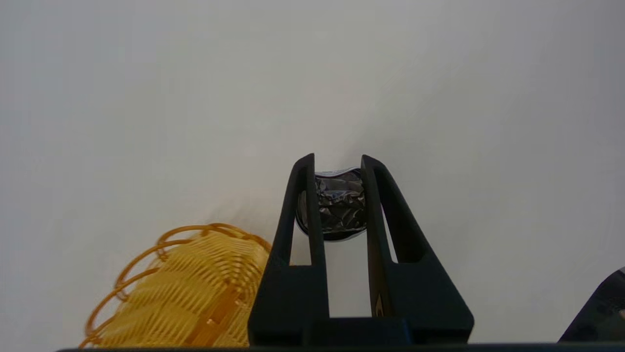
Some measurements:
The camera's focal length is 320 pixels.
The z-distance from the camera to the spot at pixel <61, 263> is 23.5 cm.
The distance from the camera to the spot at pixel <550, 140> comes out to 22.9 cm.
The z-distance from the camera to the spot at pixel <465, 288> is 23.1 cm.
